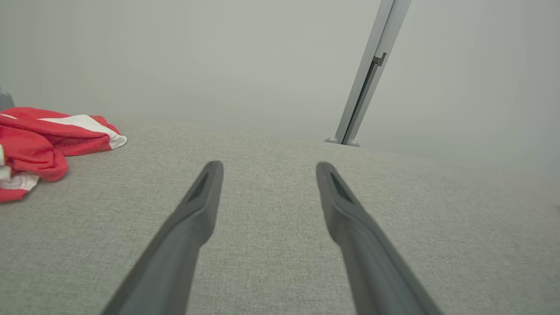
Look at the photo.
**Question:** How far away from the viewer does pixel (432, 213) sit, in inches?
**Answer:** 12.2

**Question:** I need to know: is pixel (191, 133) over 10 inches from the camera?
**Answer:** yep

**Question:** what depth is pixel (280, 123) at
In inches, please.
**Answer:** 28.7

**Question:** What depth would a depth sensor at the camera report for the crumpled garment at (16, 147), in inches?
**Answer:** 9.2

